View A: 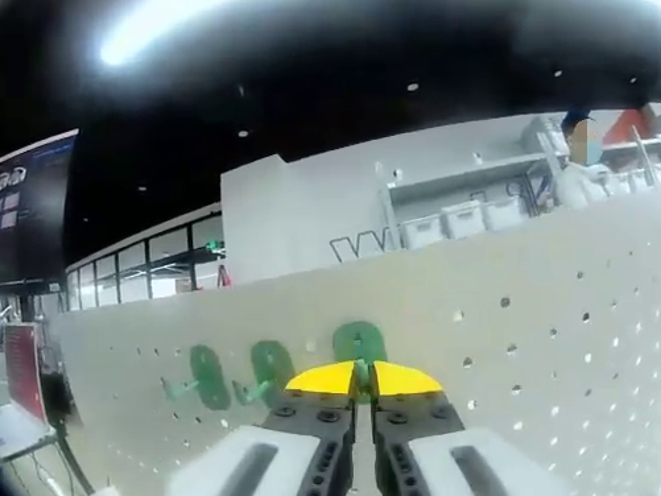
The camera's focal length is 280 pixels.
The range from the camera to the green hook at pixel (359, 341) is 0.14 metres.
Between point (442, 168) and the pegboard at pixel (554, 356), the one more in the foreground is the pegboard at pixel (554, 356).
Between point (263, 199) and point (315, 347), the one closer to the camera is point (315, 347).
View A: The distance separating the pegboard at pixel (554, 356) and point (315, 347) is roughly 0.13 metres.
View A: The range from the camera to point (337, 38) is 1.61 metres.
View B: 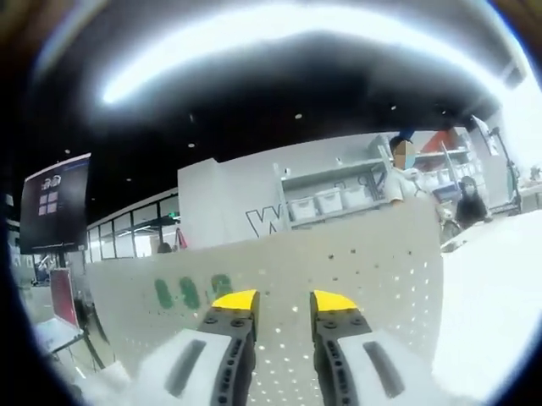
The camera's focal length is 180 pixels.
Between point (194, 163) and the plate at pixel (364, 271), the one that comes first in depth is the plate at pixel (364, 271).
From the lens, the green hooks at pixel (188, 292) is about 0.19 metres away.
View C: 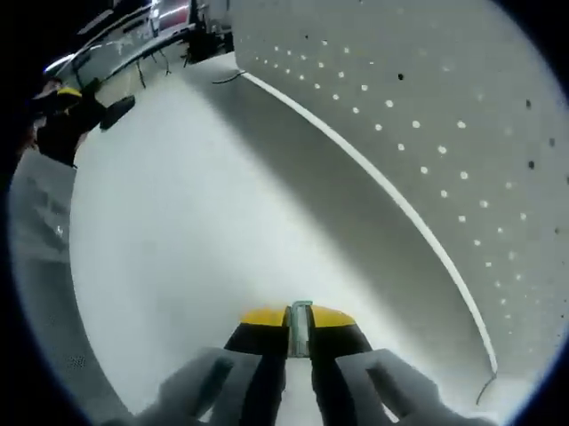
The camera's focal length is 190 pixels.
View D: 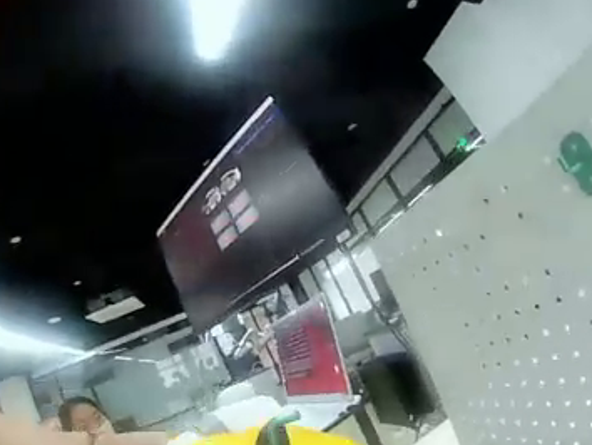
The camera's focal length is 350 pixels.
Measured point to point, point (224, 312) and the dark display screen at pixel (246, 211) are 0.27 metres apart.
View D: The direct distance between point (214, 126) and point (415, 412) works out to 2.67 metres.
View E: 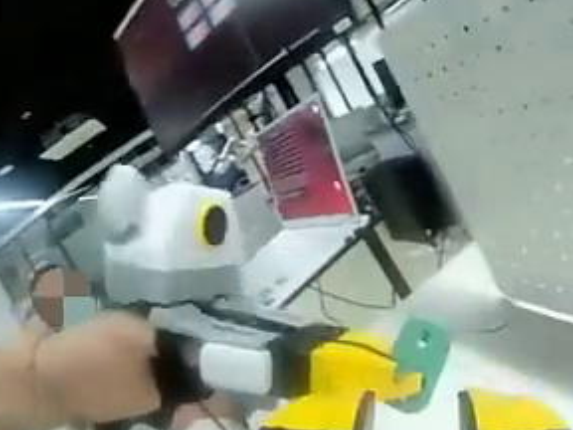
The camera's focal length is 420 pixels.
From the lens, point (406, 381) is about 0.18 metres away.
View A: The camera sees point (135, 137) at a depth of 2.09 metres.
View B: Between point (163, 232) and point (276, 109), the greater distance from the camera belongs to point (163, 232).
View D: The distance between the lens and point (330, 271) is 5.81 metres.
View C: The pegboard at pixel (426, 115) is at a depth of 0.09 metres.
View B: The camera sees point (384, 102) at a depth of 2.17 metres.
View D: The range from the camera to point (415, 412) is 2.26 metres.
